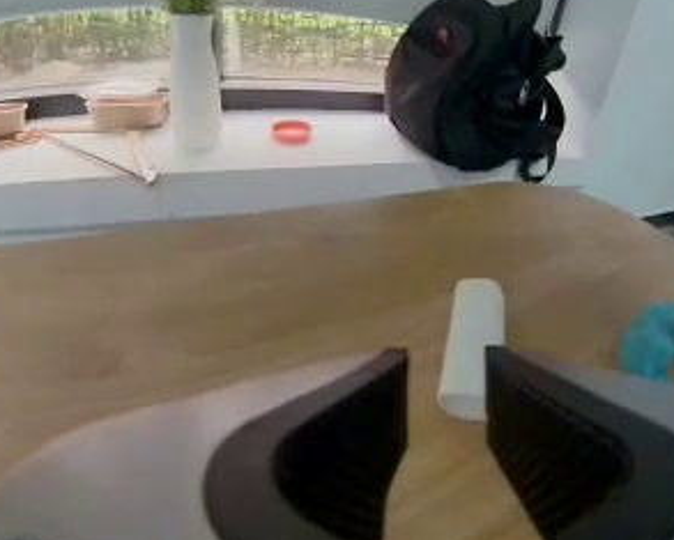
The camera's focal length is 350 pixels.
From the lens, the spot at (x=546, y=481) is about 7.5 cm away.
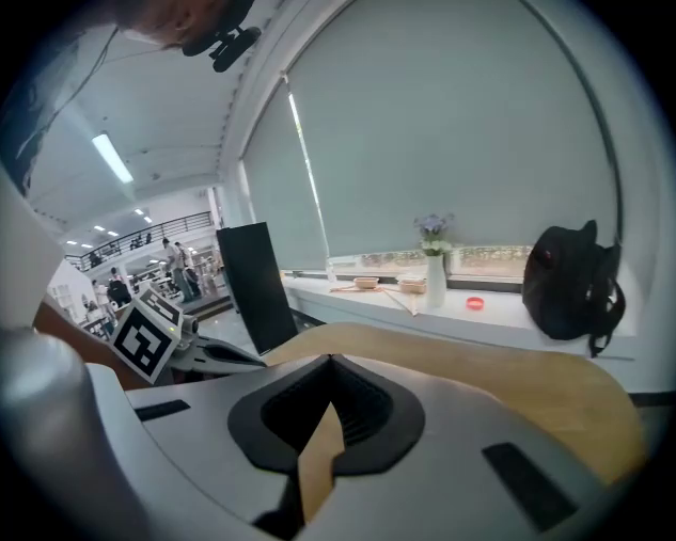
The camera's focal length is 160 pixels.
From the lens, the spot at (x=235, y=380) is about 6.3 cm away.
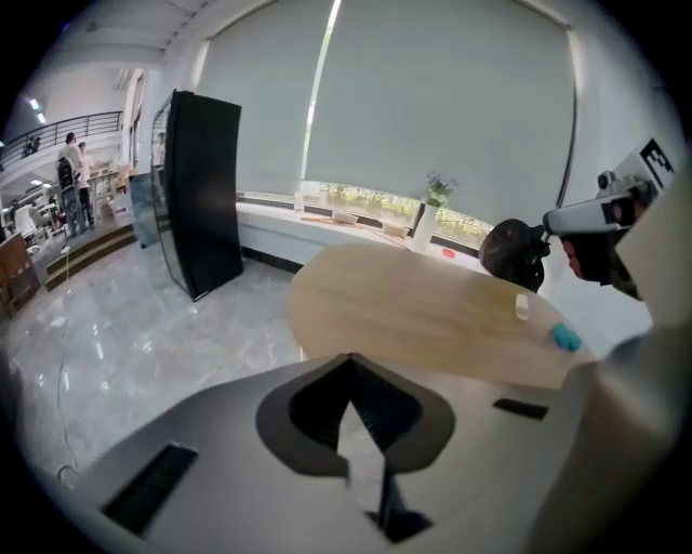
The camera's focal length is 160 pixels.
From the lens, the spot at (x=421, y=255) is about 55.6 cm away.
